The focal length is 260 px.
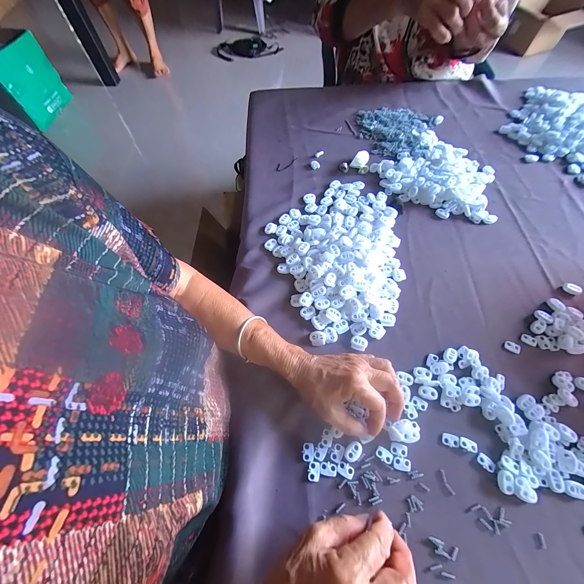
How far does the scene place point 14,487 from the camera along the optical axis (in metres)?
0.116

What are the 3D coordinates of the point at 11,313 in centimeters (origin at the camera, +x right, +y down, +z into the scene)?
(-14.1, 1.1, 13.1)

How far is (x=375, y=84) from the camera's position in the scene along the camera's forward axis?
646 mm

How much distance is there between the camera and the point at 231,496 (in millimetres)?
285

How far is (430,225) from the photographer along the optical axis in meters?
0.444

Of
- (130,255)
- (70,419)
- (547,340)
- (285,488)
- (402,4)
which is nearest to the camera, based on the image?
(70,419)

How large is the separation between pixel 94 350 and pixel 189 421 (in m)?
0.118

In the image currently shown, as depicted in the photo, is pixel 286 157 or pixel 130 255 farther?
pixel 286 157

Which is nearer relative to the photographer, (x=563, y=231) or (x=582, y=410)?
(x=582, y=410)

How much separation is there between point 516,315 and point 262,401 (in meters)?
0.370

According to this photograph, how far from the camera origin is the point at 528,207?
452 mm

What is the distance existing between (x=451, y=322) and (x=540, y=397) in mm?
127

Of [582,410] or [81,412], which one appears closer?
[81,412]

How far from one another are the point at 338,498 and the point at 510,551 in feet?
0.559

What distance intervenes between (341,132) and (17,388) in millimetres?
641

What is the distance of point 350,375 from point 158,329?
19.6 centimetres

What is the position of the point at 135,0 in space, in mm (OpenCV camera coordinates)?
(-809, -1505, 1346)

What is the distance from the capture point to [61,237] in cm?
18.1

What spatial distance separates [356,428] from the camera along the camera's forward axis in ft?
0.947

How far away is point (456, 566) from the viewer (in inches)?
9.99

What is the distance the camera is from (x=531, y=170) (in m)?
0.494

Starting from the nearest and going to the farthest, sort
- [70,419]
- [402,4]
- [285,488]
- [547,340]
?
1. [70,419]
2. [285,488]
3. [547,340]
4. [402,4]

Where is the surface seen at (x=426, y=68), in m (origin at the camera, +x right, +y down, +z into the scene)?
(0.315, -0.522, 0.610)
